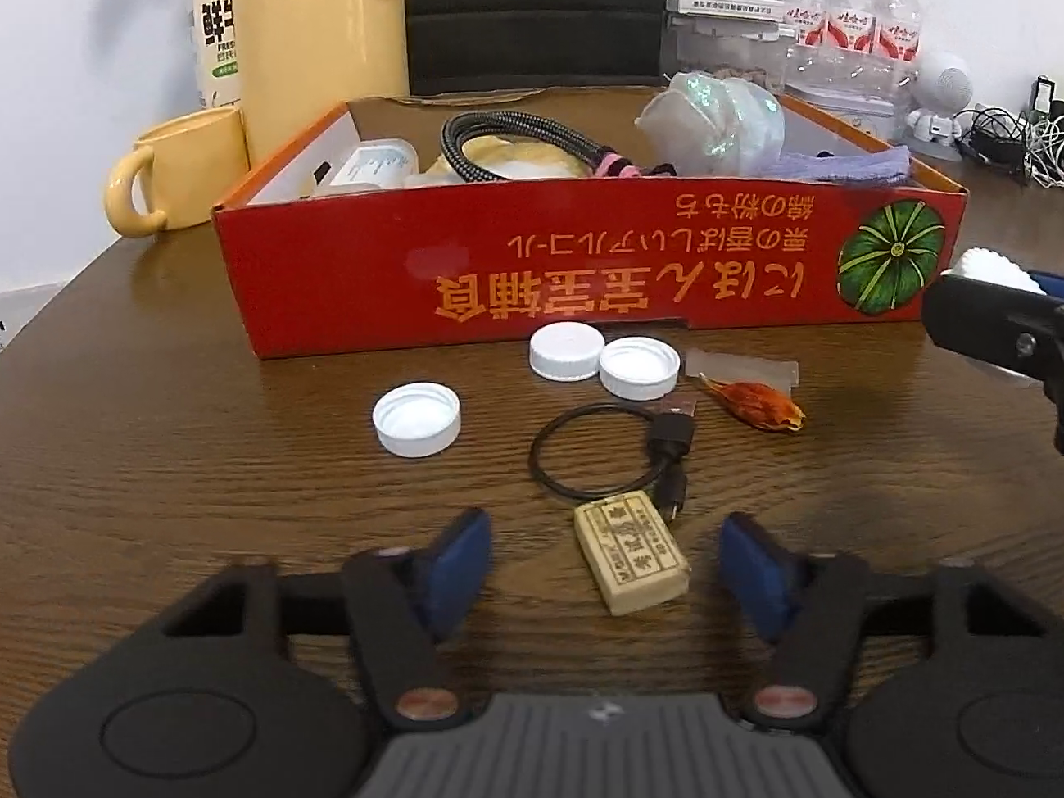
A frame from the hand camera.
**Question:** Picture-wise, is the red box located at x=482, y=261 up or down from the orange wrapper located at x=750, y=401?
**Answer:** Up

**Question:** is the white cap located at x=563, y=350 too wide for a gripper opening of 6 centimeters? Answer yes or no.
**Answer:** No

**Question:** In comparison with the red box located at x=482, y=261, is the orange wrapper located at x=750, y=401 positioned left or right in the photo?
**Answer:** Right

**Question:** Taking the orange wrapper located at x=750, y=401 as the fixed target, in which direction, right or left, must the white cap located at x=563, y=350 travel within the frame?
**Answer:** Right

